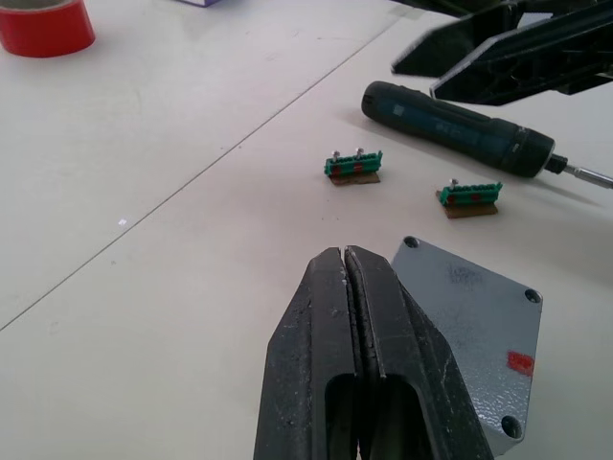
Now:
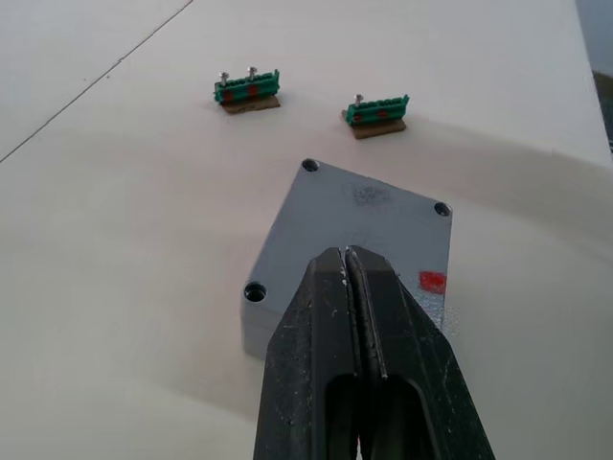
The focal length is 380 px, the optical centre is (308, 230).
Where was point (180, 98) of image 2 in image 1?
[295, 168]
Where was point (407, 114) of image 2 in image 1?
[499, 200]
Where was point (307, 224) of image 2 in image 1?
hidden
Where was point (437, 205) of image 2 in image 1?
[527, 291]
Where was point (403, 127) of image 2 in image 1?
[495, 212]
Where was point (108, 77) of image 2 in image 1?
[239, 147]
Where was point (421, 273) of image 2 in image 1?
[509, 353]
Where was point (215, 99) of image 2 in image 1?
[325, 172]
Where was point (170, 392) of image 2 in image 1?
hidden
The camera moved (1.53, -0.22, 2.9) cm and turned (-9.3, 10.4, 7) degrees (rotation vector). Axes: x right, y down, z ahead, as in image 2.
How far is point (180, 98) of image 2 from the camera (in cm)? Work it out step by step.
Match in image 1: (295, 168)
Lens distortion: small
Without the rotation = (295, 168) rotated by (9.3, -10.4, -7) degrees = (211, 106)
Shift in x = 211 - 180 = 31 px
Pixels from centre = 211 - 308 = -97 px
Depth = (focal length * move right - pixels from centre * move ahead) / shift = (380 * 1.53 - (-97) * 2.9) / 31 = (581.4 - (-281.3)) / 31 = 862.7 / 31 = 27.8 cm
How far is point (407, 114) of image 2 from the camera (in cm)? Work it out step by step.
Match in image 1: (499, 200)
Lens distortion: small
Without the rotation = (499, 200) rotated by (9.3, -10.4, -7) degrees = (415, 123)
Shift in y = 123 - 114 = 9 px, too small to triangulate
Estimated depth ~ 29.1 cm
